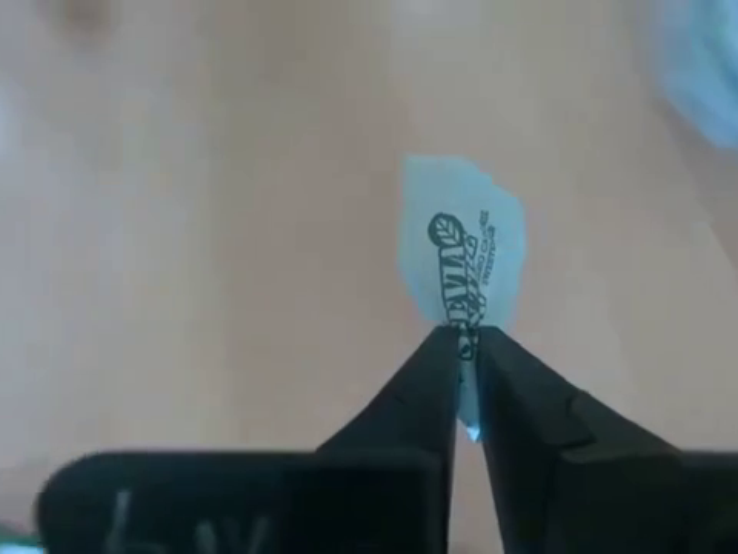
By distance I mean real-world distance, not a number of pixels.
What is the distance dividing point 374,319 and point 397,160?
0.068m

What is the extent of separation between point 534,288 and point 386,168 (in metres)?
0.077

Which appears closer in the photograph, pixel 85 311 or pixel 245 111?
pixel 85 311

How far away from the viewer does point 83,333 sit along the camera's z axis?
203mm

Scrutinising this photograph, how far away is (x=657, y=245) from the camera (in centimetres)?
17.4

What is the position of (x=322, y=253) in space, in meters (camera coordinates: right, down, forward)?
(-0.018, -0.009, 0.197)

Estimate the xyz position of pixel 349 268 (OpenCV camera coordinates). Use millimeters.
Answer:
(-7, -3, 193)

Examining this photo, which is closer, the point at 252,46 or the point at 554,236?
the point at 554,236

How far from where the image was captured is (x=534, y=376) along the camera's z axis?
0.077m

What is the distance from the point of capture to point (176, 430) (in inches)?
7.21

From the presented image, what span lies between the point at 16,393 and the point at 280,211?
4.74 inches

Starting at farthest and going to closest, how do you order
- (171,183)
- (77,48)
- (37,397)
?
(77,48), (171,183), (37,397)

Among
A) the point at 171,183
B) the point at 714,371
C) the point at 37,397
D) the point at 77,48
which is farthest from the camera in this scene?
the point at 77,48

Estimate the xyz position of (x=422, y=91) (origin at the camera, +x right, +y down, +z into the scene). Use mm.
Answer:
(24, -81, 216)

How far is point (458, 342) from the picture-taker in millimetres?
97

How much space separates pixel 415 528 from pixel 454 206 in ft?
0.287

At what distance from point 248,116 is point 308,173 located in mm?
43

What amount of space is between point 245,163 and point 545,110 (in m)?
0.129

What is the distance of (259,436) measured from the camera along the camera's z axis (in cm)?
17.7

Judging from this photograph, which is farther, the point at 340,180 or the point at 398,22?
the point at 398,22

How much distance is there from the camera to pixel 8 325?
21.1 centimetres

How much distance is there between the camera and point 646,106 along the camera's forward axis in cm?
19.4

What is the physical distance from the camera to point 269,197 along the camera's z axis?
210 mm
